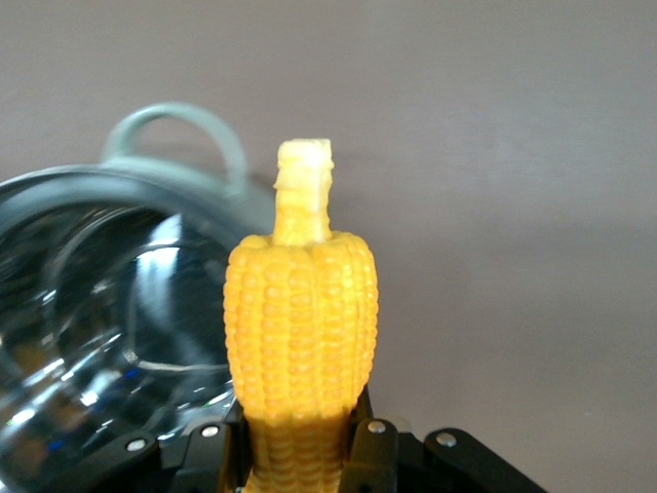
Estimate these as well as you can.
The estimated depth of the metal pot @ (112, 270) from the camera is 30.0cm.
